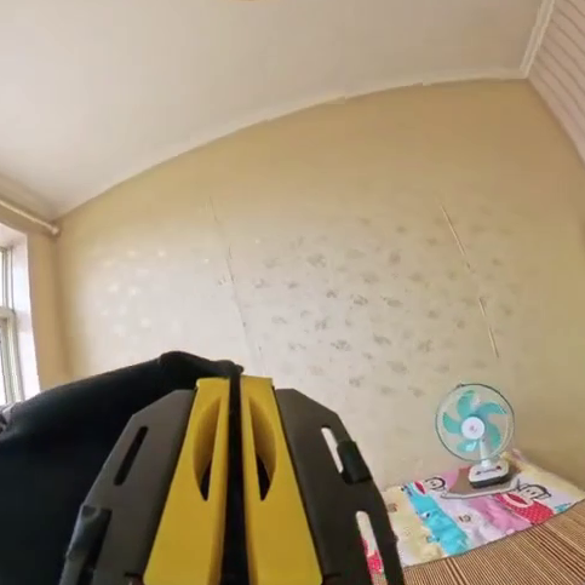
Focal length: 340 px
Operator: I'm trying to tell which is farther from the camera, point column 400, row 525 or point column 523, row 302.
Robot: Point column 523, row 302.
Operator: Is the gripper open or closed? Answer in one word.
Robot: Closed
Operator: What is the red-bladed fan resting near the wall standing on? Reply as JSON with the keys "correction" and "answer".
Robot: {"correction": "The fan's blades are teal, not red.", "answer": "It is standing over a colourful printed cloth."}
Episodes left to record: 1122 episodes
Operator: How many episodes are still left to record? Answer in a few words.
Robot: 1122 episodes
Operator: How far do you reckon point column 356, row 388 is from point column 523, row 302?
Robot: 3.8 feet.
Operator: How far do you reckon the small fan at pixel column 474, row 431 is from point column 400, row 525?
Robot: 1.9 feet.
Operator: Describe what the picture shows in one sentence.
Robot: A gripper with yellow fingers is held up in a room with patterned beige wallpaper, with a fan on a colourful cloth at the lower right and a window at the left edge.
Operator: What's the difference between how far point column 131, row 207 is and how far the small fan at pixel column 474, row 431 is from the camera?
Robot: 3.1 feet.
